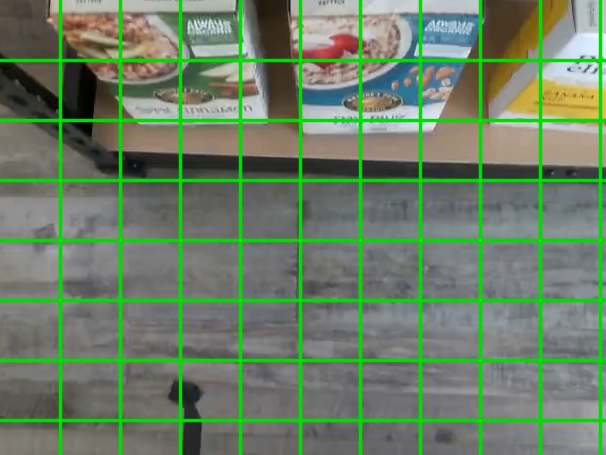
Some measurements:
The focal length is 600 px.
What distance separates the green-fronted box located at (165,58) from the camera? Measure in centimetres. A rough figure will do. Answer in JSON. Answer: {"value_cm": 45}
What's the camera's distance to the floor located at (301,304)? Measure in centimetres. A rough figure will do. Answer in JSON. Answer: {"value_cm": 65}
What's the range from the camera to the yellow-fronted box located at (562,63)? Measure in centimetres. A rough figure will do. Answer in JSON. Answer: {"value_cm": 43}
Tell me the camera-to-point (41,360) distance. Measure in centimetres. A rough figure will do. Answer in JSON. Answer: {"value_cm": 66}
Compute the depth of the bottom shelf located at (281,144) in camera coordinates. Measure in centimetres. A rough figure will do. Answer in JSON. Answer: {"value_cm": 59}
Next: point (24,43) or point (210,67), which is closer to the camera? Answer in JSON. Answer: {"value": "point (210,67)"}
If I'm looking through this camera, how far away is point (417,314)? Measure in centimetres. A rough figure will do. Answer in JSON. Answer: {"value_cm": 64}
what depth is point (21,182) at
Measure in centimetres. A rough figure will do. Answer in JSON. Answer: {"value_cm": 68}
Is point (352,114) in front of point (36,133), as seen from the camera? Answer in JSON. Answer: {"value": true}
